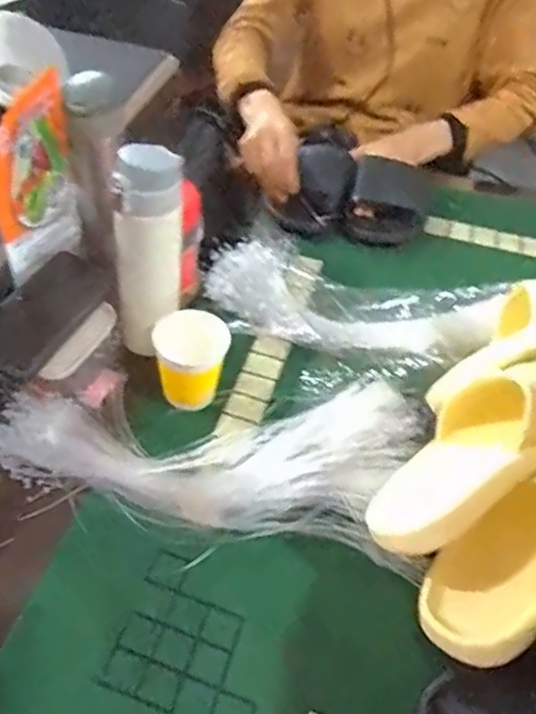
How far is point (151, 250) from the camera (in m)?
0.609
